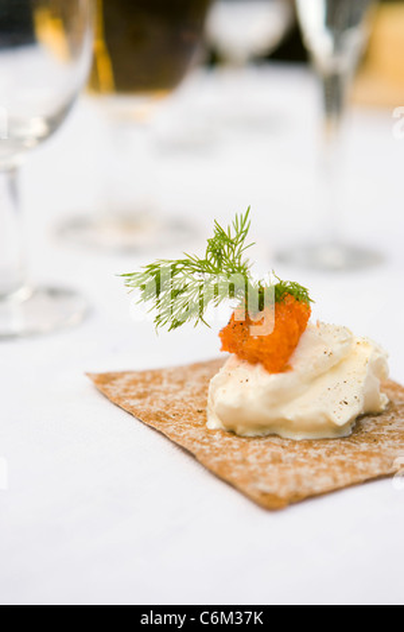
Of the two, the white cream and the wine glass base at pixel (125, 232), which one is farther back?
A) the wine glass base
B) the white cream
A)
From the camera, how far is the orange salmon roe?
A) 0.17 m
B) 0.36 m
B)
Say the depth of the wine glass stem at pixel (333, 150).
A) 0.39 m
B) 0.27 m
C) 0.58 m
C)
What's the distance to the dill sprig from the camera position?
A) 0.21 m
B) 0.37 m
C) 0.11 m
B)
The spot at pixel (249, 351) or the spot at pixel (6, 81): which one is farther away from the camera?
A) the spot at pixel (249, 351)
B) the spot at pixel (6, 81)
B)
